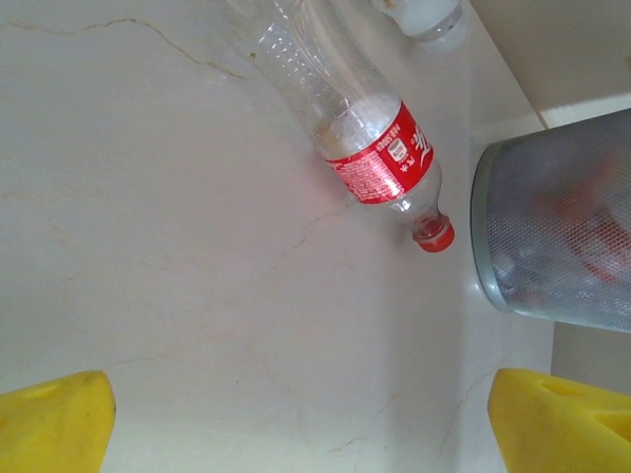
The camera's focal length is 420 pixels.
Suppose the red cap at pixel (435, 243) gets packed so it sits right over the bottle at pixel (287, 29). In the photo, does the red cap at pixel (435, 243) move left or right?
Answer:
left
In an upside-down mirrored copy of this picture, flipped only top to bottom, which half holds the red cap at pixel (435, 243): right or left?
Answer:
right
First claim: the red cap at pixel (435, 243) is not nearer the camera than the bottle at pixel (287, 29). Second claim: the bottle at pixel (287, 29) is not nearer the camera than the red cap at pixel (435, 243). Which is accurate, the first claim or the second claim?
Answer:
the first claim
